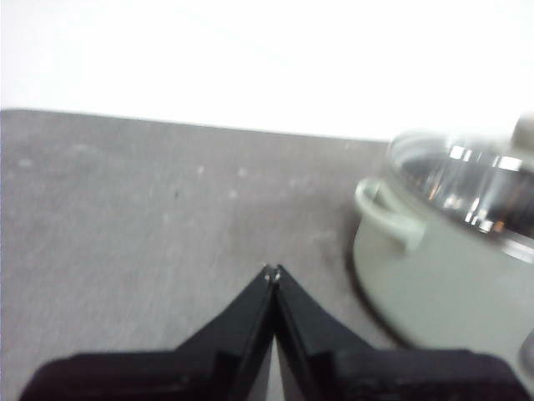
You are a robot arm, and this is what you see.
Camera-relative depth: does the pot at (444, 242) move closer or farther to get to the lid at (476, 180)?
farther
What sideways direction in this view does the pot at (444, 242) need to be moved for it to be in line with the gripper?
left
To back the gripper away from the lid at (476, 180) along the image's horizontal axis, should it move left or right?
left
quick one: in the image, would the lid at (476, 180) go down or up to get to the pot at (444, 242)?
down
